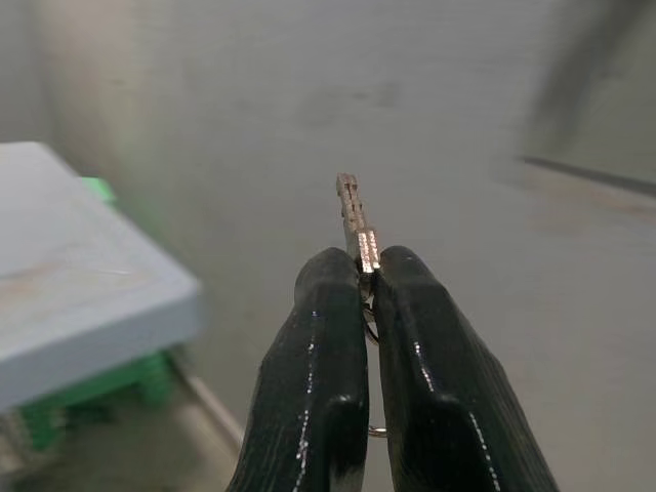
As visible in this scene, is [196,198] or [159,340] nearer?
[159,340]

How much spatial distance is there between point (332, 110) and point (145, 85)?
22.09 inches

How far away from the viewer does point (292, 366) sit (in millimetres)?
61

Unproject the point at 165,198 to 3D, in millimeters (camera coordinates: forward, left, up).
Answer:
(907, 356, 100)

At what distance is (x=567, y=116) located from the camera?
0.309m

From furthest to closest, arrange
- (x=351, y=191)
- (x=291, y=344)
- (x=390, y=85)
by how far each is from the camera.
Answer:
(x=390, y=85)
(x=351, y=191)
(x=291, y=344)

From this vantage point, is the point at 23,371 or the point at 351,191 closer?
the point at 351,191

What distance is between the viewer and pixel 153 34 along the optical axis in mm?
812

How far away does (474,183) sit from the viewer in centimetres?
38.1

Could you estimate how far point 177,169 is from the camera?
0.855 meters

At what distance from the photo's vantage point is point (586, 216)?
12.56 inches

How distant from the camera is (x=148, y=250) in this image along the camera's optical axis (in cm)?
40.7

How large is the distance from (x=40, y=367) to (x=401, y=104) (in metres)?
0.378

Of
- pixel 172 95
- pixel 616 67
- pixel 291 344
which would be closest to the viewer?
pixel 291 344

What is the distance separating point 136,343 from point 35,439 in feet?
2.398

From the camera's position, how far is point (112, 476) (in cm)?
91.3

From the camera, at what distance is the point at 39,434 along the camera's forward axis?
83.3 cm

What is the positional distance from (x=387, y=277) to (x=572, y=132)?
29.7 centimetres

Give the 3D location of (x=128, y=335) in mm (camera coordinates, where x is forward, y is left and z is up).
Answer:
(324, 156, -71)

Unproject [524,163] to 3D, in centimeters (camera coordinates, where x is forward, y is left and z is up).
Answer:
(34.3, -16.1, 6.7)

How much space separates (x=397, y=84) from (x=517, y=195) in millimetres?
161

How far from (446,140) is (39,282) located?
38.2 centimetres

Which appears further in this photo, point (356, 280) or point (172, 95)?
point (172, 95)
